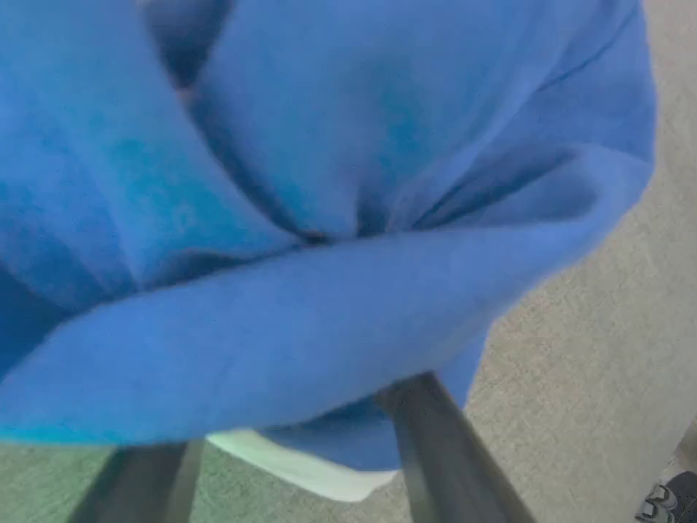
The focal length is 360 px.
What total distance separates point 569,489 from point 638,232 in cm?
12.4

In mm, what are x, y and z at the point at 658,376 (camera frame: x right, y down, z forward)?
(145, 54, 179)

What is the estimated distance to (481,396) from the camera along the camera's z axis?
0.452 feet

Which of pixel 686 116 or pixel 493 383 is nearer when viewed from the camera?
pixel 493 383

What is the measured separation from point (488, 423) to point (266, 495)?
8.2cm

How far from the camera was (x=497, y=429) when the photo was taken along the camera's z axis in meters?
0.14

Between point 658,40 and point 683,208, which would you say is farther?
point 658,40

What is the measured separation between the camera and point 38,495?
0.08m

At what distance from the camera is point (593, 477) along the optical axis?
15.4cm

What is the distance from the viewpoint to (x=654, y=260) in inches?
7.40

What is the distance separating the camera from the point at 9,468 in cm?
7.8

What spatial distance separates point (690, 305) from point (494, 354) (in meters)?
0.13

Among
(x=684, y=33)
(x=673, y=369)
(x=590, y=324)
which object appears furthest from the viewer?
(x=684, y=33)

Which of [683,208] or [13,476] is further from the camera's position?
[683,208]

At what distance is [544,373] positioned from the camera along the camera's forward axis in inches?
5.90

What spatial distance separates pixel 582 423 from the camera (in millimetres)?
155

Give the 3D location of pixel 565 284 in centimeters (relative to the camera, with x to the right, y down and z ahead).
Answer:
(9.1, 1.0, 16.0)

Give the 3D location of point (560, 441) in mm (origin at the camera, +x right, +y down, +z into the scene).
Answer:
(83, 71, 149)

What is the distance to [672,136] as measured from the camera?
217 millimetres

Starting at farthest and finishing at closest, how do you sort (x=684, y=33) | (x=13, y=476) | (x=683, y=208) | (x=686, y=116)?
(x=684, y=33) > (x=686, y=116) > (x=683, y=208) > (x=13, y=476)

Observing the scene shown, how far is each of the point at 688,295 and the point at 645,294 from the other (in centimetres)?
3.7

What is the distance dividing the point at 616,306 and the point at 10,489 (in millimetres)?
226

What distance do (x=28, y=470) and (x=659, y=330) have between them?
249 mm
